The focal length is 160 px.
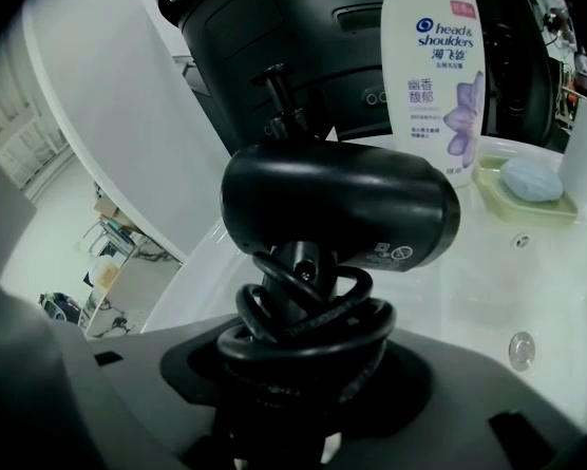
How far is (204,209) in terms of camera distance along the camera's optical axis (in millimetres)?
334

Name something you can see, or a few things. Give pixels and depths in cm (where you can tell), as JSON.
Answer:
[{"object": "pale green soap dish", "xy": [533, 213]}, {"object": "black cord", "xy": [308, 325]}, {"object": "black pump dispenser", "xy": [275, 98]}, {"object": "round metal drain", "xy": [521, 348]}, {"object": "white shampoo bottle", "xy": [433, 67]}, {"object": "hair dryer", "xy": [340, 209], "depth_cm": 8.0}]

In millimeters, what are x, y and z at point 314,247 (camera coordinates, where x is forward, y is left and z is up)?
(90, -12, -7)

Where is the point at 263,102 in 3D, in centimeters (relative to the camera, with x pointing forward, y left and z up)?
(29.3, 6.8, 29.3)

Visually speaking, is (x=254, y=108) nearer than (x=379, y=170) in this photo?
No

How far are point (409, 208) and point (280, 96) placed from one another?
0.145m

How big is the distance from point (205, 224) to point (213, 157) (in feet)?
0.518

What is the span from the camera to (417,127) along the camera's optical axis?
0.091 meters

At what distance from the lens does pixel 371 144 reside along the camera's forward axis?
0.578ft

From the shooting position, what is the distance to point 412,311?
8.8cm

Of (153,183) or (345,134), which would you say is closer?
(153,183)

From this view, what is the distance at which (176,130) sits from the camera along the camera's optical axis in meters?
0.249

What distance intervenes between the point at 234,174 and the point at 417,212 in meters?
0.102

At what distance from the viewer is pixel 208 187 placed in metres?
0.336

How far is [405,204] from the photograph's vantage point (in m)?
0.072

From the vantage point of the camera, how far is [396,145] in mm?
117

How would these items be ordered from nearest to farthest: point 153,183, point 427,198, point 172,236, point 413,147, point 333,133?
point 427,198
point 413,147
point 333,133
point 153,183
point 172,236
